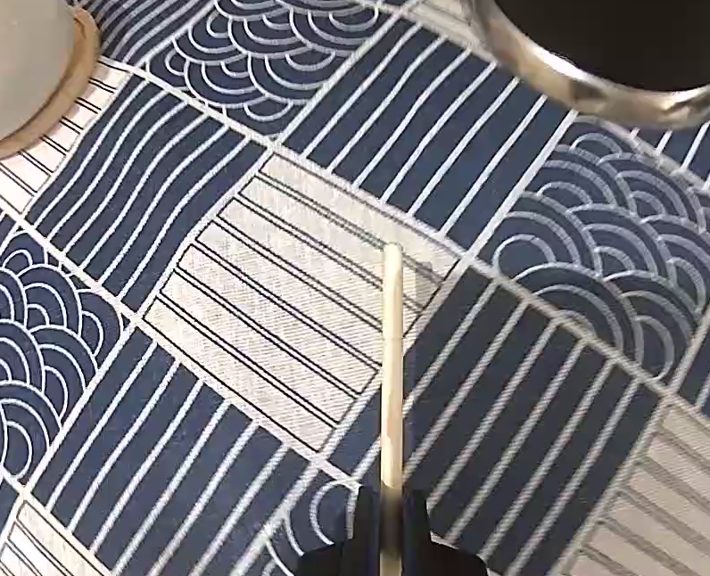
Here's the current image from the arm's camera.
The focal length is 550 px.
**Question:** Depth reading at the point at [49, 553]? Report lengths in centimetres.
**Answer:** approximately 15 cm

**Question:** How far does the point at [161, 368] lie from the point of view of this shot? Report lengths in centimetres.
**Answer:** approximately 16 cm

**Question:** The point at [35, 212] and the point at [350, 476]: which of them is farther from the lens?
**Answer:** the point at [35, 212]

**Question:** Which sits in front relative to the camera, the point at [487, 119] or the point at [203, 533]?
**Answer:** the point at [203, 533]

**Question:** depth from camera for the point at [662, 327]
Report lengths in centimetres.
**Answer:** approximately 15 cm

**Question:** Please compute the straight-line distance between the point at [350, 476] and the point at [487, 119]. Report lengths in centimetres.
**Answer:** approximately 12 cm

